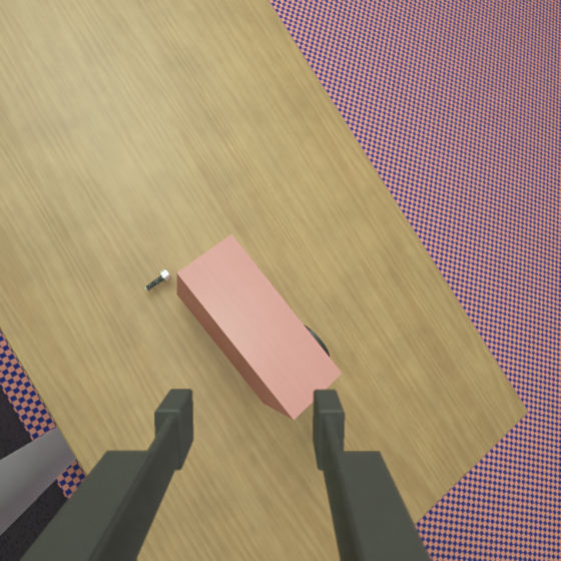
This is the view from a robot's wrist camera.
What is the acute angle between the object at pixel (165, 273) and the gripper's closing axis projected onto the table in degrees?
40

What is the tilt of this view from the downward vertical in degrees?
19

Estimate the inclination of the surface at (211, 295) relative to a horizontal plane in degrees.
0

